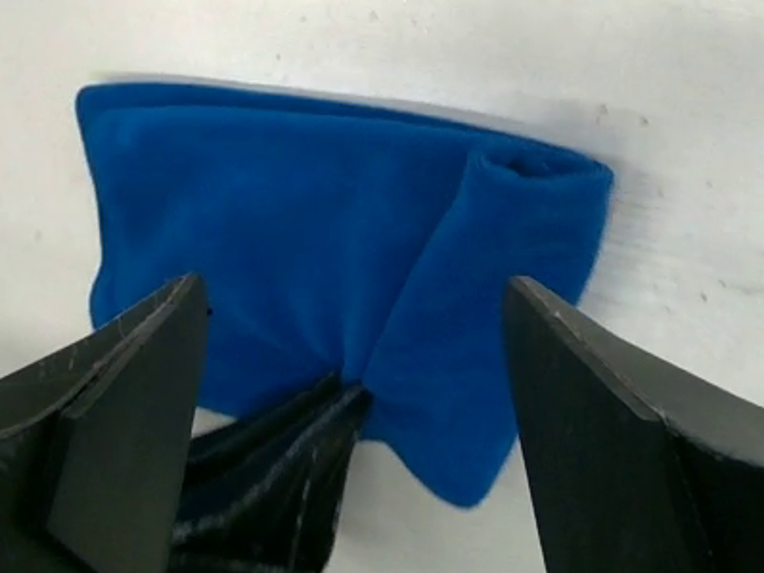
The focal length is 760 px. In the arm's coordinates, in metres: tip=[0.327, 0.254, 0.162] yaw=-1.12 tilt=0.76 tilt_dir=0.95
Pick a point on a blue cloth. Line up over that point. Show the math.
Blue cloth: at (355, 238)
Spot straight below the gripper: (503, 183)
Offset right in the image ≈ -0.065 m
Offset up in the image ≈ -0.032 m
Image right, in the arm's axes = (cos(yaw), sin(yaw)) = (cos(-1.12), sin(-1.12)) = (0.436, -0.900)
Image up, in the arm's axes = (-sin(yaw), cos(yaw)) = (0.900, 0.436)
Move = offset right × image right + offset up × image up = -0.065 × (0.436, -0.900) + (-0.032) × (0.900, 0.436) = (-0.057, 0.045) m
New position = tip + move = (0.327, 0.254) + (-0.057, 0.045) = (0.270, 0.299) m
Length of the move = √((-0.057)² + 0.045²) = 0.073 m
Lined up already (within 0.02 m)? 0.073 ≥ 0.02, so no
